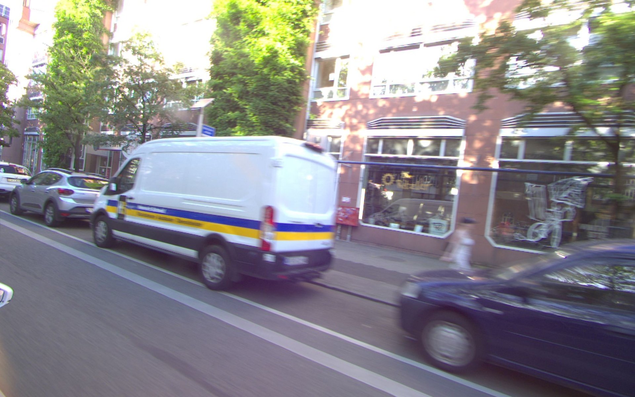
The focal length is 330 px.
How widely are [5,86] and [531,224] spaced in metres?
45.2

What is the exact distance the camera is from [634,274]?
348 centimetres

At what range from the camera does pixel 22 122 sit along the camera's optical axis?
35.8 m

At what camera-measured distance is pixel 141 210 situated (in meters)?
6.36

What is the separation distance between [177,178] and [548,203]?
1090cm

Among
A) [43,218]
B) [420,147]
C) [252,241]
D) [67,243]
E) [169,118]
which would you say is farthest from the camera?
[169,118]

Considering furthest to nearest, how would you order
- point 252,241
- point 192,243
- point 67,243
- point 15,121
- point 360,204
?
1. point 15,121
2. point 360,204
3. point 67,243
4. point 192,243
5. point 252,241

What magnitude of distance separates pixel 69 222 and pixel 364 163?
1020cm

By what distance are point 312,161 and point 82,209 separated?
748 centimetres

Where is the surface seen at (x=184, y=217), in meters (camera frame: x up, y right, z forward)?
(-0.18, -2.32, 5.62)

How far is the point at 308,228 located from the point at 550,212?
914cm

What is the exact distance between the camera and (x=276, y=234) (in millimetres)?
4728

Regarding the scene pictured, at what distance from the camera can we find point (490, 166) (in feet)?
37.0

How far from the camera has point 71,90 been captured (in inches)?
833

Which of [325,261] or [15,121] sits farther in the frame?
[15,121]

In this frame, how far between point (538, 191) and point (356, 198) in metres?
6.48

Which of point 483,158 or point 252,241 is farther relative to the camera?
point 483,158

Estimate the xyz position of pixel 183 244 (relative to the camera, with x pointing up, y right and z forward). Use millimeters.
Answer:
(-625, -2341, 5628)

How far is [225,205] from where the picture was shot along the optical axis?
512 cm

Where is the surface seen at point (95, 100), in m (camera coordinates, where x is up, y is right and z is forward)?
(5.78, -12.61, 18.41)

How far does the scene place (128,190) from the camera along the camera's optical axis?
22.7 ft

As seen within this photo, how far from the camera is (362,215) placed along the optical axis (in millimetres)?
14231

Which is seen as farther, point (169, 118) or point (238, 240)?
point (169, 118)
